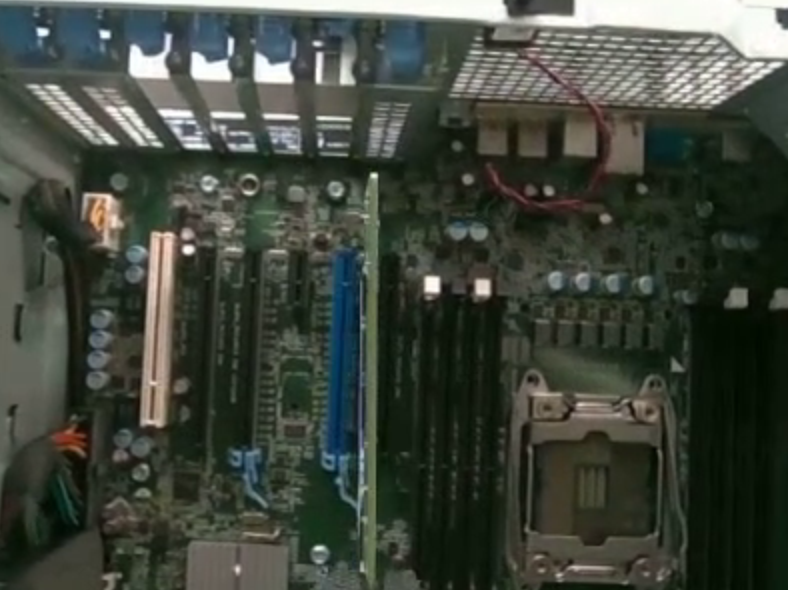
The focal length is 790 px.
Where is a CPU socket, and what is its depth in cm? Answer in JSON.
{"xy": [587, 461], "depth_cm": 35.2}
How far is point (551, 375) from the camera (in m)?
0.36
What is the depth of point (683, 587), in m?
0.35
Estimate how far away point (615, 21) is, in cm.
21.5
